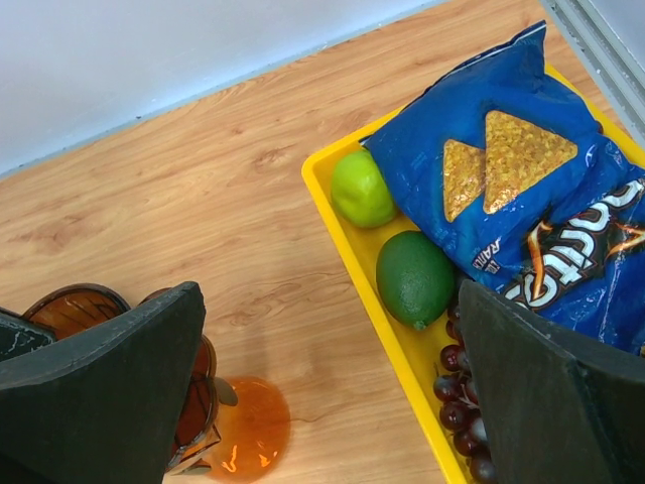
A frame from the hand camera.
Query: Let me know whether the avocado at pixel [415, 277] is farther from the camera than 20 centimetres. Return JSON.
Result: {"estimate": true}
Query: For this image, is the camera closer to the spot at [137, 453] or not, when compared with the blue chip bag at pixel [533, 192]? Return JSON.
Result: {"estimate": true}
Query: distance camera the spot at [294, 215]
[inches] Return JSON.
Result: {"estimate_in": 18.9}
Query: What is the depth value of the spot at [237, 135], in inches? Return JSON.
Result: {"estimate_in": 22.2}
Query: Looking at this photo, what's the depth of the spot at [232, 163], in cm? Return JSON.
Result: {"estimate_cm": 54.5}
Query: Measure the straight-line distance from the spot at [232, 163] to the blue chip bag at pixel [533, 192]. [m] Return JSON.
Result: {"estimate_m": 0.370}
